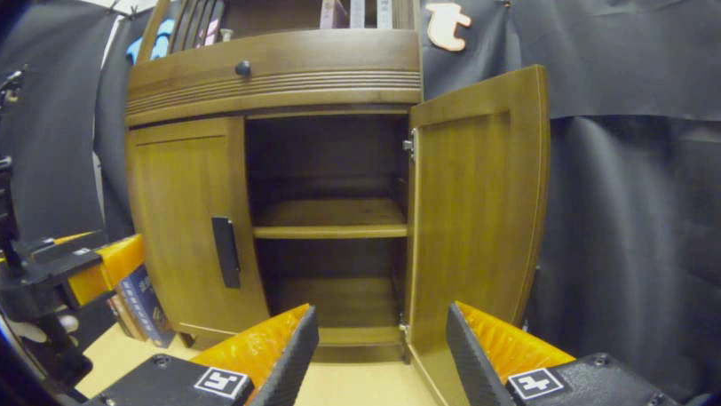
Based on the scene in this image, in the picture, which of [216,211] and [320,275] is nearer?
[216,211]

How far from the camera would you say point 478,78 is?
938 millimetres

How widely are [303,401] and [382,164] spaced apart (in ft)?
2.261

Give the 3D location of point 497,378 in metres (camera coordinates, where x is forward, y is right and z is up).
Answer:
(0.074, 0.047, -0.072)

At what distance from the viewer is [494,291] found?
0.228 m

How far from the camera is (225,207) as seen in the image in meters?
0.452

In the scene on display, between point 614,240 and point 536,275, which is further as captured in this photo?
point 536,275

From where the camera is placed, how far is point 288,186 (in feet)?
2.476

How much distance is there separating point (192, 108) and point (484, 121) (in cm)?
44.6

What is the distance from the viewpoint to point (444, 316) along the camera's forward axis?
348 millimetres

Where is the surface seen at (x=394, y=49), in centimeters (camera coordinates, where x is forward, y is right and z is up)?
(39.2, 5.1, 28.1)

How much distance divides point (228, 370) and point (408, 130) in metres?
0.435

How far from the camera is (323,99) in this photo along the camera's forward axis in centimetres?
40.7

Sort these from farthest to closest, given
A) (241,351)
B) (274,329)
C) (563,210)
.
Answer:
(563,210)
(274,329)
(241,351)

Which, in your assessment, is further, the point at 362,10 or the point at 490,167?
the point at 362,10

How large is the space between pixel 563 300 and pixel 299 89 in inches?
42.10

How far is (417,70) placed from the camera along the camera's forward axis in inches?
15.74

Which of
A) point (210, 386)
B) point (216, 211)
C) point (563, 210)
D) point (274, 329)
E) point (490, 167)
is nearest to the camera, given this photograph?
point (210, 386)

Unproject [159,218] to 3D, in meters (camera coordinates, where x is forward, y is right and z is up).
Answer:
(0.446, -0.391, -0.036)

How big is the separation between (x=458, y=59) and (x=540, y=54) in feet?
1.080

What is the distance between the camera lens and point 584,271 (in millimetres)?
665

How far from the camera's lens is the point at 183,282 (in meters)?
0.484

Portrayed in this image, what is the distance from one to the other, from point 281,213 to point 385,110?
1.040 ft
